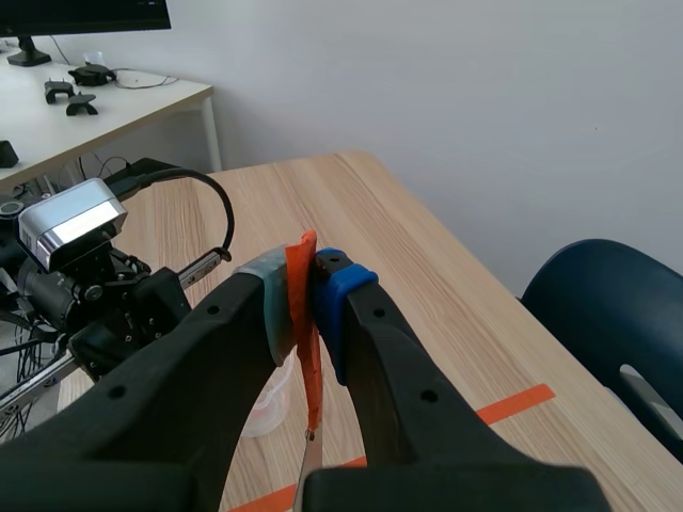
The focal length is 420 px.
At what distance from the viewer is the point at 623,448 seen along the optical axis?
17.25 inches

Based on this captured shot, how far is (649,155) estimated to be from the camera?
86.2 centimetres

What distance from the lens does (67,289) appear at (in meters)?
0.237

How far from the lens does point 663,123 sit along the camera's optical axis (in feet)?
2.695

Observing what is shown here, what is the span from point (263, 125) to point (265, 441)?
3.462 ft

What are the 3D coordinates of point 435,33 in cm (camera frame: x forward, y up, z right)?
(93.7, 49.8, 19.8)

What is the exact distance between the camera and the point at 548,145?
0.954 m

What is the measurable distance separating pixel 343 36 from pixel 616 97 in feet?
2.071

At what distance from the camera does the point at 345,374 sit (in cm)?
10.7

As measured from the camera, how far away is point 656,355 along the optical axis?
0.529 metres

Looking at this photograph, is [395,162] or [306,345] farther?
[395,162]

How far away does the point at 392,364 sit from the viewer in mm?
72

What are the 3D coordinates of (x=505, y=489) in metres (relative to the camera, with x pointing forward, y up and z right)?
(0.043, -0.024, 0.016)

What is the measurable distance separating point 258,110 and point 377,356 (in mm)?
1305

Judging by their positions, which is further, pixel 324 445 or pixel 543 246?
pixel 543 246

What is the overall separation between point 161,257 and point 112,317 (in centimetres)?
45.6

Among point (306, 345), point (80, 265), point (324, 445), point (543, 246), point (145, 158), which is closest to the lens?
point (306, 345)

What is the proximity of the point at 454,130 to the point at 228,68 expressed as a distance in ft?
2.259

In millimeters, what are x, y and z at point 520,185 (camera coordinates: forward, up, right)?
(1040, 172, 430)

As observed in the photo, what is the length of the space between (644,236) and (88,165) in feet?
5.501

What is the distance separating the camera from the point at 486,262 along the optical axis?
1.221 m

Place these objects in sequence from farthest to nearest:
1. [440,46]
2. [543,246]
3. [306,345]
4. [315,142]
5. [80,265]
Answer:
[315,142]
[543,246]
[440,46]
[80,265]
[306,345]

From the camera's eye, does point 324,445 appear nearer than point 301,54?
Yes
